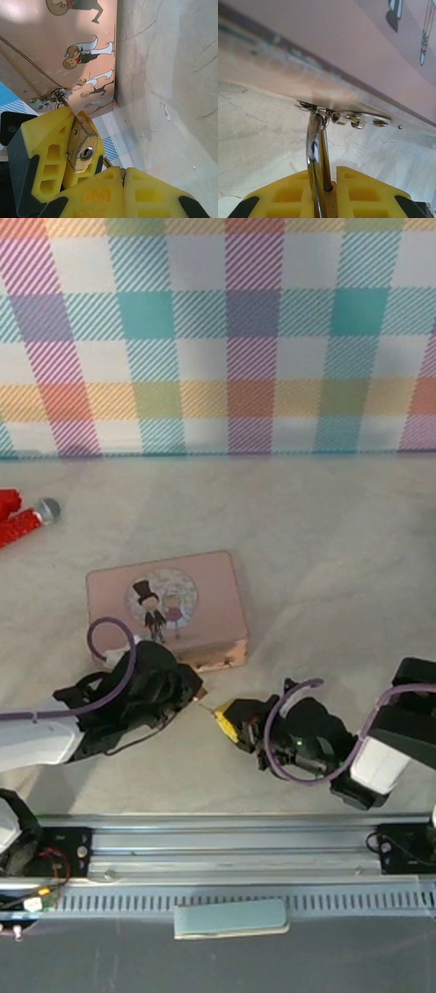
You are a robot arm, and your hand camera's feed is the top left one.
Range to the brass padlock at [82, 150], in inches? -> Roughly 4.4 in from the viewpoint.
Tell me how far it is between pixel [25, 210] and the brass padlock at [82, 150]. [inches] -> Roughly 2.0 in in a straight line.
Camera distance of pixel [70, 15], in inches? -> I'd say 4.0 in.
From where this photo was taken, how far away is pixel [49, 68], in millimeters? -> I'd estimate 132 mm.
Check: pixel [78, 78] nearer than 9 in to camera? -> Yes
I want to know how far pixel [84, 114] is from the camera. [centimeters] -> Estimated at 13.4 cm.
